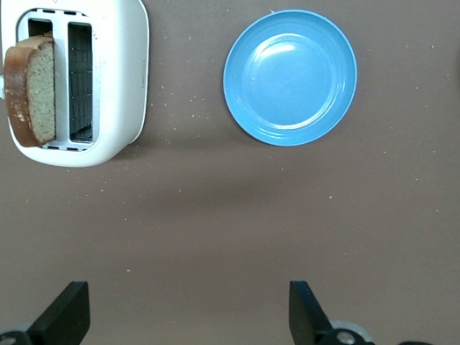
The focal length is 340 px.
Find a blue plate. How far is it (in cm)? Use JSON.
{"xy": [290, 79], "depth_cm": 52.0}
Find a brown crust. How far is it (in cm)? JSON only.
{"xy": [20, 54], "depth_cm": 30.7}
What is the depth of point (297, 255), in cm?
60.8
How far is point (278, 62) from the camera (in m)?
0.513
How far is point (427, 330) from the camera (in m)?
0.652
